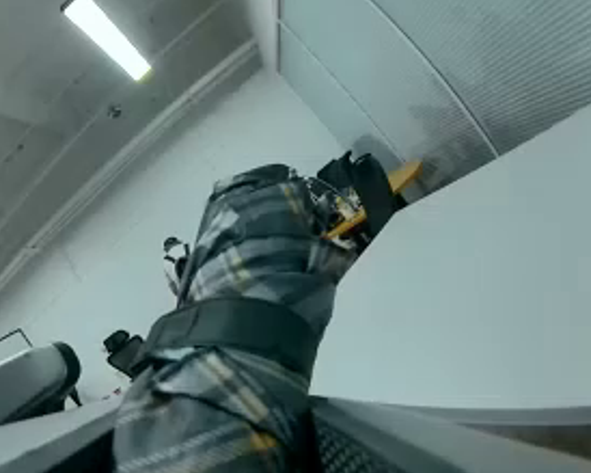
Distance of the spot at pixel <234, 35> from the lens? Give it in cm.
Roughly 365.5 cm.
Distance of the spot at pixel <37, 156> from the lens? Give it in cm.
Roughly 327.0 cm.
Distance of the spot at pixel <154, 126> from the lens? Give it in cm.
Roughly 324.1 cm.
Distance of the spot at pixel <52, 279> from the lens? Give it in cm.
Roughly 367.6 cm.
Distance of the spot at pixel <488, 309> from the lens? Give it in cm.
Roughly 49.9 cm.
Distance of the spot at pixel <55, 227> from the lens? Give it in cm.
Roughly 326.2 cm.
